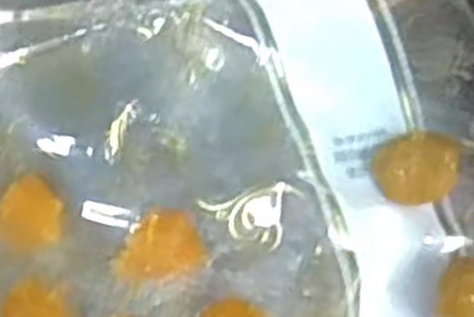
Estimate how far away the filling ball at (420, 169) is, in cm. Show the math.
Opposite edges: (369, 168), (460, 168)
True span ≈ 6.2 cm
Apparent span = 460 - 369 = 91 px
Focal length ≈ 850 px
Depth = focal length × true span / apparent span = 850 × 6.2 / 91 = 57.9 cm
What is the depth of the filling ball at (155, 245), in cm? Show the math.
Opposite edges: (116, 257), (207, 256)
True span ≈ 6.1 cm
Apparent span = √((207 - 116)² + (257 - 256)²) = 91 px
Depth = focal length × true span / apparent span = 850 × 6.1 / 91 = 57.0 cm
